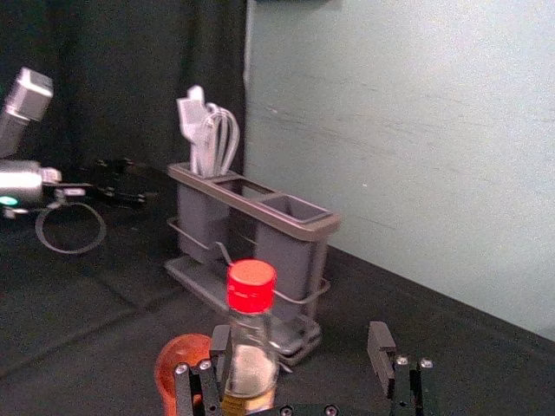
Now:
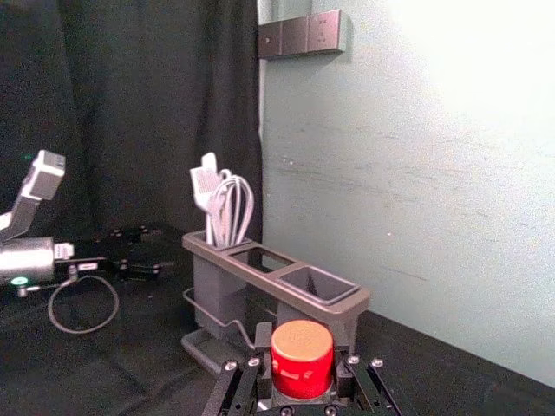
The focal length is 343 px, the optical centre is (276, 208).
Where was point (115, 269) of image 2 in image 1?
[102, 196]
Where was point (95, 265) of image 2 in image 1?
[82, 191]
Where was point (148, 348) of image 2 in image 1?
[134, 271]
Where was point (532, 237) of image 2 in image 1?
[493, 191]
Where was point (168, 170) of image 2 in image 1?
[150, 110]
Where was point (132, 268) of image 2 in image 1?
[118, 195]
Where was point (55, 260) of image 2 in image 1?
[42, 183]
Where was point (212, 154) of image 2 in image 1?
[198, 87]
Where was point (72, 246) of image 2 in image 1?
[58, 172]
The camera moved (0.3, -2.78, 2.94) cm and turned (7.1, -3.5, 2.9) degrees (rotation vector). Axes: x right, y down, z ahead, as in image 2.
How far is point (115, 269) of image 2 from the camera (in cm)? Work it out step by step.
Same point in image 1: (102, 196)
Lens distortion: small
With the camera's turn undone = (102, 196) rotated by (-7.1, 3.5, -2.9) degrees = (128, 246)
Shift in y = 246 - 269 = -23 px
Pixels from centre = 246 - 208 = 38 px
Depth = (focal length · move down - pixels from centre · move ahead) / shift = (343 · (-2.78) - 38 · 2.94) / (-23) = (-953.54 - 111.72) / (-23) = -1065.26 / (-23) = 46.3 cm
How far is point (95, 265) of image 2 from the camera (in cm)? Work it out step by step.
Same point in image 1: (82, 191)
Lens distortion: small
With the camera's turn undone = (82, 191) rotated by (-7.1, 3.5, -2.9) degrees = (109, 242)
Shift in y = 242 - 265 = -23 px
Pixels from centre = 242 - 208 = 34 px
Depth = (focal length · move down - pixels from centre · move ahead) / shift = (343 · (-2.78) - 34 · 2.94) / (-23) = (-953.54 - 99.96) / (-23) = -1053.5 / (-23) = 45.8 cm
